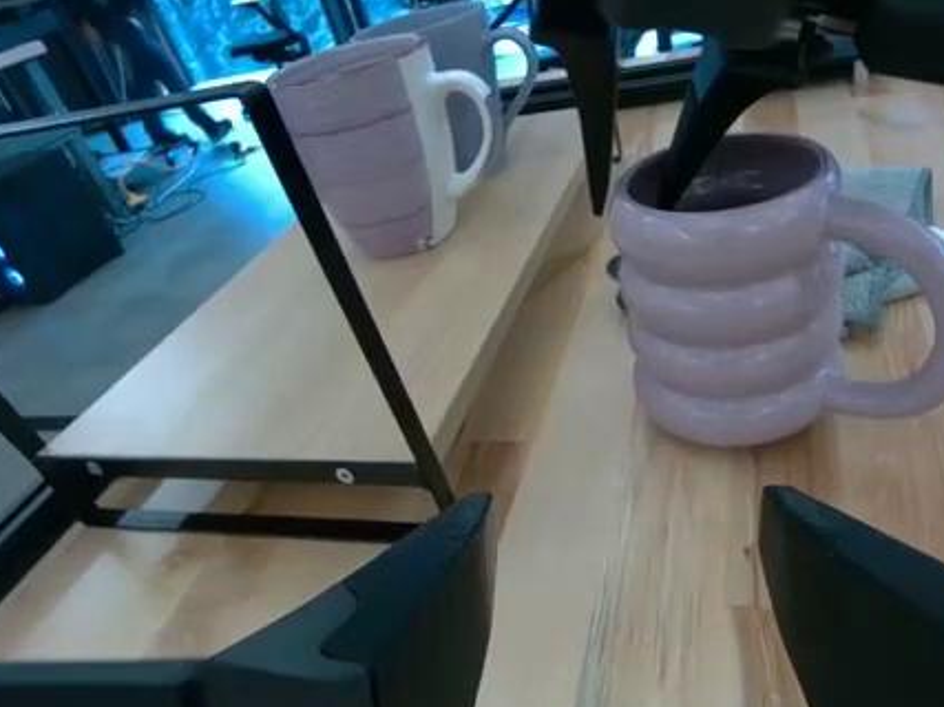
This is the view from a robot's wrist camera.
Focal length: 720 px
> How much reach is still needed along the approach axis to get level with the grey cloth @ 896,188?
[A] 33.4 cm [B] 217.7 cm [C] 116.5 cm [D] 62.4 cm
[A]
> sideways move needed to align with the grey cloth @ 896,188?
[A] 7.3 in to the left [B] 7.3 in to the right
[B]
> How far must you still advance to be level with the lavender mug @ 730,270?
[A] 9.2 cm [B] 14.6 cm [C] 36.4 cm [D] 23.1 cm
[B]
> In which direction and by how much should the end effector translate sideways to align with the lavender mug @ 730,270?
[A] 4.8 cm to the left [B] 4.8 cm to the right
[B]
